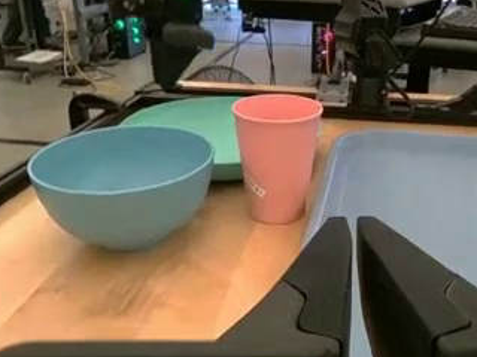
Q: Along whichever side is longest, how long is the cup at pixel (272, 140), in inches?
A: Approximately 5.0in.
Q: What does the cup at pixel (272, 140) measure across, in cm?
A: It measures about 6.7cm.
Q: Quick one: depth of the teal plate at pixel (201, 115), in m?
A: Estimated at 0.688m.
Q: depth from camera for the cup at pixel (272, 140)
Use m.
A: Maybe 0.424m.
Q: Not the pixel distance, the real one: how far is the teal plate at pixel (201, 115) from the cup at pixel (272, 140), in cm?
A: I'd say 29.2cm.
